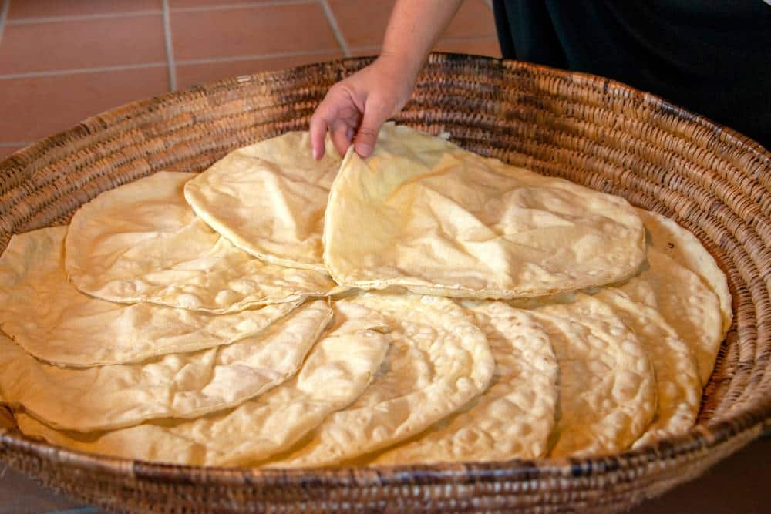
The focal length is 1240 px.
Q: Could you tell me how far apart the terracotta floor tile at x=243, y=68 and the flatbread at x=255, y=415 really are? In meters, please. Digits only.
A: 1.01
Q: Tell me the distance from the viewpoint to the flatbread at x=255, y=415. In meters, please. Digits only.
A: 1.17
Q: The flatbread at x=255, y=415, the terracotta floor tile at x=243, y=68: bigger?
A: flatbread
